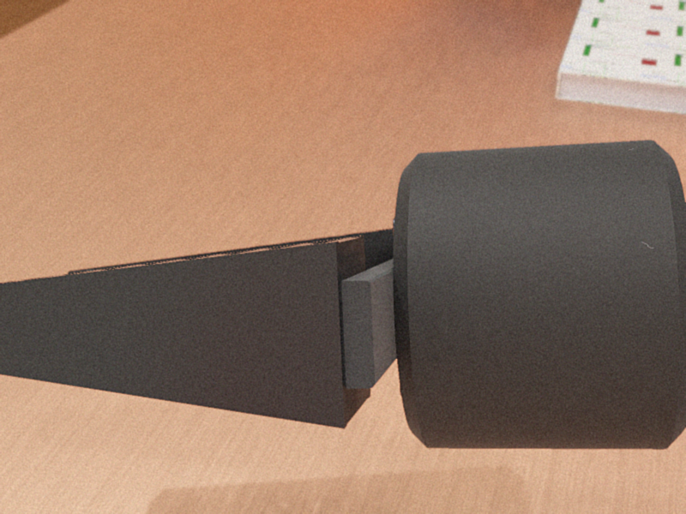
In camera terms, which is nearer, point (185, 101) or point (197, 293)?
point (197, 293)

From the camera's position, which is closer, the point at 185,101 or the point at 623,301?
the point at 623,301

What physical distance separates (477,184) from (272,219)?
0.27 metres

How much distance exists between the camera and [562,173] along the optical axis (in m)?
0.21

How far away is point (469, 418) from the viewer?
0.21m

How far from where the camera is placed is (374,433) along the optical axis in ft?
1.14

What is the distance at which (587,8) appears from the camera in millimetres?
698

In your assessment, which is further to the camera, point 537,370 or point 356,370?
point 537,370

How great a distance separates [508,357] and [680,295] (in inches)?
1.47

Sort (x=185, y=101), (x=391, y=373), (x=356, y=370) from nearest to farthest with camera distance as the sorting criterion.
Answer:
1. (x=356, y=370)
2. (x=391, y=373)
3. (x=185, y=101)

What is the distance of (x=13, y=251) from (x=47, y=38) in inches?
11.83

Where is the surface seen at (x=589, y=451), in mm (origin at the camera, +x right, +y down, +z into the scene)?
(89, 70, 339)

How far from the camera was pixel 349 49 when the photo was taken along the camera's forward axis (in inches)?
26.70

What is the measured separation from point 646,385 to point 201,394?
0.09 meters

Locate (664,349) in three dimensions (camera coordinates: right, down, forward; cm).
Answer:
(6.6, 1.9, 19.3)

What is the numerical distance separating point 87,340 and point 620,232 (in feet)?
0.38

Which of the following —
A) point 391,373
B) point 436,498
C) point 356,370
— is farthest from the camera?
point 391,373

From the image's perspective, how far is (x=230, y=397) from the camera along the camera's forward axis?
189mm

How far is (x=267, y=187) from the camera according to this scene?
0.51 metres

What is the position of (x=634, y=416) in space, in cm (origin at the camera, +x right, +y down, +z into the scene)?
(6.3, 3.5, 20.2)

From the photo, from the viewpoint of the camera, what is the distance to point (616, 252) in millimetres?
195

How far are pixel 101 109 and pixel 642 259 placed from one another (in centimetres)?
46.0

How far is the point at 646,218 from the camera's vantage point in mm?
197
